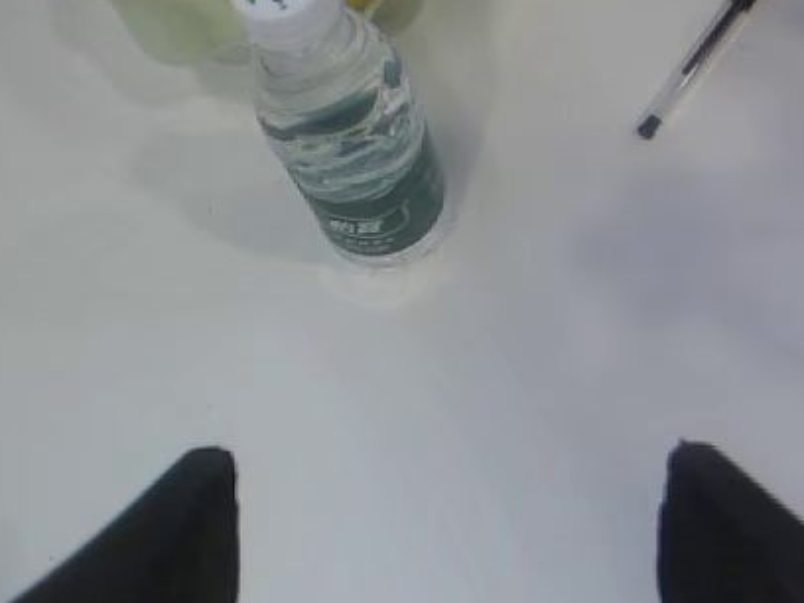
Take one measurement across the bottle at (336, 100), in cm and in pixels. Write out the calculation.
Physical span ≈ 5.4 cm
Edges: (268, 135), (402, 68)
Span in the image = √((402 - 268)² + (135 - 68)²) = 150 px
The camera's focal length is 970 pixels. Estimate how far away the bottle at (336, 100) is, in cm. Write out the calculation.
Depth = focal length · physical span / span in the image = 970 · 5.4 / 150 = 34.9 cm
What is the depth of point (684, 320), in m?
0.418
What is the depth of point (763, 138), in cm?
44.5
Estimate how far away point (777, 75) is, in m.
0.457
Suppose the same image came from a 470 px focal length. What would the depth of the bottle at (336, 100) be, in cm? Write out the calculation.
Depth = focal length · physical span / span in the image = 470 · 5.4 / 150 = 16.9 cm
